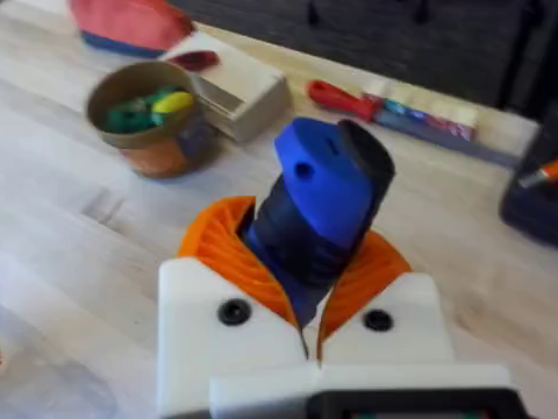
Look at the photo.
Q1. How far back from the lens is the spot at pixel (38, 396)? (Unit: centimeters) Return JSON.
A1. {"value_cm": 45.4}

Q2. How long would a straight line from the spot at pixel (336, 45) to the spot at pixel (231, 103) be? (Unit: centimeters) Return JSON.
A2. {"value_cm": 167.8}

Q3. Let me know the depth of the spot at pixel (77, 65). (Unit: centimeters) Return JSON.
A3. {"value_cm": 77.1}

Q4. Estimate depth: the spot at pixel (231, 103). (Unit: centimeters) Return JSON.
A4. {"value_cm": 59.5}

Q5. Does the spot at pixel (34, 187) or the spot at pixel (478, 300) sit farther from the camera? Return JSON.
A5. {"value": "spot at pixel (34, 187)"}

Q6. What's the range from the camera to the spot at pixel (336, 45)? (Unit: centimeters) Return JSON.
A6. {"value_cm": 209.4}

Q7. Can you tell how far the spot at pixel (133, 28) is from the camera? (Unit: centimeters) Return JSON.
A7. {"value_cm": 71.6}

